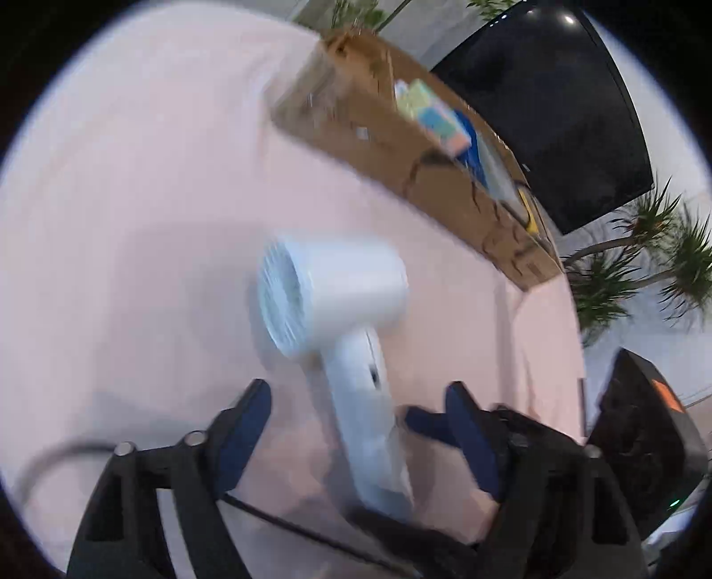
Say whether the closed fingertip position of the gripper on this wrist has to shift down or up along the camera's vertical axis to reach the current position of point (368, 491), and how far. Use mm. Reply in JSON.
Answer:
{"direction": "down", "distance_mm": 66}

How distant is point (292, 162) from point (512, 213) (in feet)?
0.818

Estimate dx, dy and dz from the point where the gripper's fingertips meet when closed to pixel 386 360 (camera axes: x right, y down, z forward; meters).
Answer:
(0.021, 0.005, 0.059)

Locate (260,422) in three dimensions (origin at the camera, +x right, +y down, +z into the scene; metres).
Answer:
(-0.037, 0.045, 0.093)

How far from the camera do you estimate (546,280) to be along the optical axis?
369 millimetres

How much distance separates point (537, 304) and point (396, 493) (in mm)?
499

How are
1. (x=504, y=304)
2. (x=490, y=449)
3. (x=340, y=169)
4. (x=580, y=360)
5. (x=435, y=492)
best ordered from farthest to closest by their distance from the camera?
1. (x=580, y=360)
2. (x=504, y=304)
3. (x=340, y=169)
4. (x=435, y=492)
5. (x=490, y=449)

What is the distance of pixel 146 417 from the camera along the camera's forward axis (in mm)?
93

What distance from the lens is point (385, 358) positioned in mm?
190

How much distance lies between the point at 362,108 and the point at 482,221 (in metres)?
0.179

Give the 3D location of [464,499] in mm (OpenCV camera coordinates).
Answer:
(97, 176, 186)

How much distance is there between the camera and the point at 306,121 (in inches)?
7.40

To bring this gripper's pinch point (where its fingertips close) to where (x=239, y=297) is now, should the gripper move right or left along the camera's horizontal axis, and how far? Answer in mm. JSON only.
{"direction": "left", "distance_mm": 66}

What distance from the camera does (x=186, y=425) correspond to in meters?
0.105

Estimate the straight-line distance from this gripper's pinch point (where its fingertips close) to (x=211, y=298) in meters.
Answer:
0.087

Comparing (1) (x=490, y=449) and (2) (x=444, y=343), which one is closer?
(1) (x=490, y=449)

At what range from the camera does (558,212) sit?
3.242ft

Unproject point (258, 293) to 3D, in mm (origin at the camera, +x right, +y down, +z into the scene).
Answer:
(-56, -6, 152)

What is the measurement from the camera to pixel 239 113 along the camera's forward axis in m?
0.188

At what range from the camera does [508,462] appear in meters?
0.060

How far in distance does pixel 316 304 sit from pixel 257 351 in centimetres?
5.8

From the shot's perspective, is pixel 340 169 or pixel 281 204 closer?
pixel 281 204

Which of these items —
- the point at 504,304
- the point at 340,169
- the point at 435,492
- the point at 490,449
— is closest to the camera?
the point at 490,449

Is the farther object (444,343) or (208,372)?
(444,343)

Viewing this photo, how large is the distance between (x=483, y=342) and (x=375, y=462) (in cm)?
20.7

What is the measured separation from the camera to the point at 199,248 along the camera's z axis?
5.45 inches

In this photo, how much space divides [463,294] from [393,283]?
0.182 meters
